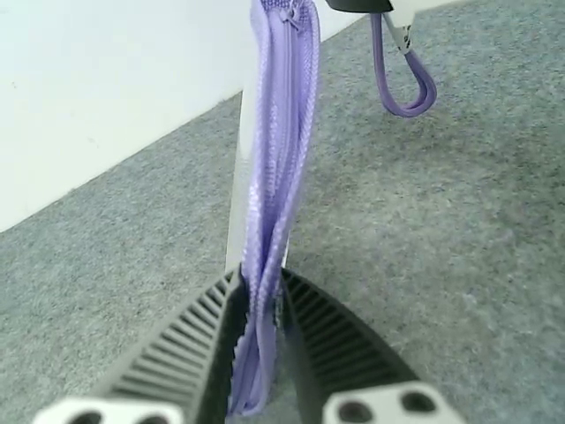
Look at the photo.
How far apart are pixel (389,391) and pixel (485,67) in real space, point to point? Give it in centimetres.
44.6 centimetres
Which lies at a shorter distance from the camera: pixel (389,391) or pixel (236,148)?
Pixel (389,391)
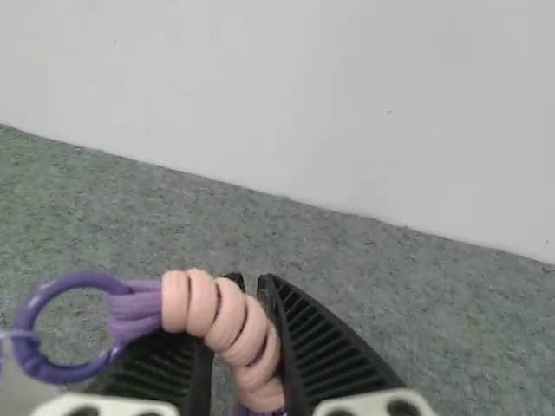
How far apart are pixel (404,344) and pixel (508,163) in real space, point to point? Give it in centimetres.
21.3 centimetres
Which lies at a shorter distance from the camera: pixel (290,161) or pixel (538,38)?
Pixel (538,38)
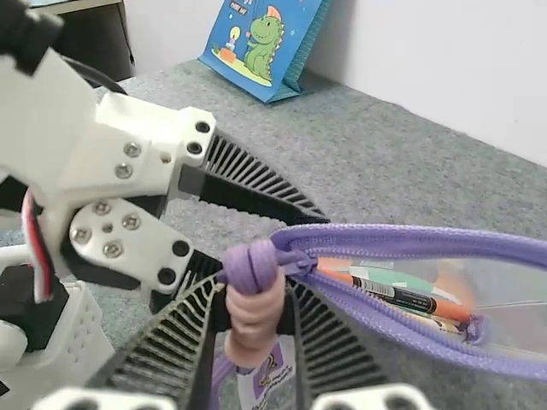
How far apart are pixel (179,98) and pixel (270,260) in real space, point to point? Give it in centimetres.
55.1 centimetres
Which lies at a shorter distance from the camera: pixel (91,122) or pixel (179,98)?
Pixel (91,122)
